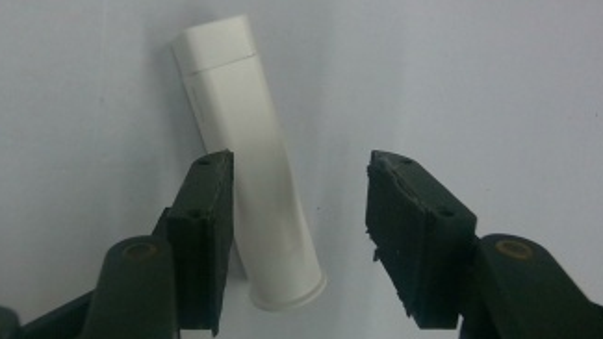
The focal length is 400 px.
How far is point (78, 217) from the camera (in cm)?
11.9
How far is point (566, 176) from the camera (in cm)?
21.4
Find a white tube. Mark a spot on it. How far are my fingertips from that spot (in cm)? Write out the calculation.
Where the fingertips would meet: pixel (296, 191), depth ≈ 11.2 cm
White tube: pixel (214, 50), depth ≈ 10.7 cm
Ahead = object depth - fingertip depth = 10.7 - 11.2 = -0.5 cm
Right of the fingertips ≈ -2.2 cm
Down from the fingertips ≈ -3.8 cm
Straight-line distance = √(ahead² + right² + down²) = √((-0.5)² + (-2.2)² + (-3.8)²) = 4.4 cm
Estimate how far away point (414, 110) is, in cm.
16.5
